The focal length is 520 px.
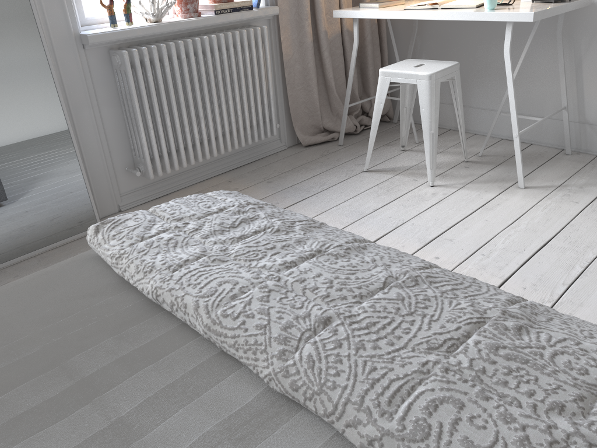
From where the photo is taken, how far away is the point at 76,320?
82cm

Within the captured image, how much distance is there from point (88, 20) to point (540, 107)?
236cm

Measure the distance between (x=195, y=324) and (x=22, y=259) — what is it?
174cm

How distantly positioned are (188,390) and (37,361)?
25cm

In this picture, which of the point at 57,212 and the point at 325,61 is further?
the point at 325,61

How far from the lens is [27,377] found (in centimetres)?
70

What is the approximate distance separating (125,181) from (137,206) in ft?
0.45

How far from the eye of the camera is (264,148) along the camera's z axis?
3.11m

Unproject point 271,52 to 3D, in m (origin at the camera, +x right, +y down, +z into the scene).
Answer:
(-0.15, -0.97, 2.95)

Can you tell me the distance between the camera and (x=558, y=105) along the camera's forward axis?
2797mm

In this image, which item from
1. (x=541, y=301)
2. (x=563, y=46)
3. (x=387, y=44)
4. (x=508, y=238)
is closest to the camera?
(x=541, y=301)

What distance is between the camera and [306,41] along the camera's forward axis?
9.62ft

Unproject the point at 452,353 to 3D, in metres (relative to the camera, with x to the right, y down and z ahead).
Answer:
(0.18, 0.15, 0.60)

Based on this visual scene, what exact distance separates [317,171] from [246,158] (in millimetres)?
457

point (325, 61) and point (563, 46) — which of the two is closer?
point (563, 46)

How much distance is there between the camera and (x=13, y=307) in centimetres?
88

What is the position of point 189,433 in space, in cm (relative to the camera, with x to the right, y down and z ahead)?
(-12, 24, 59)

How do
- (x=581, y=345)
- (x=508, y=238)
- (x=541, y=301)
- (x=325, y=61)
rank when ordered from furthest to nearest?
(x=325, y=61), (x=508, y=238), (x=541, y=301), (x=581, y=345)

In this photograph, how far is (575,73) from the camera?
106 inches

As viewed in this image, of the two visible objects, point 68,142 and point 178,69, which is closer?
point 68,142

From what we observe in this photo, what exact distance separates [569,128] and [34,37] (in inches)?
103

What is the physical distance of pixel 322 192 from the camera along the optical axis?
8.41 feet

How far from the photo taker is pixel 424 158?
2.87 metres
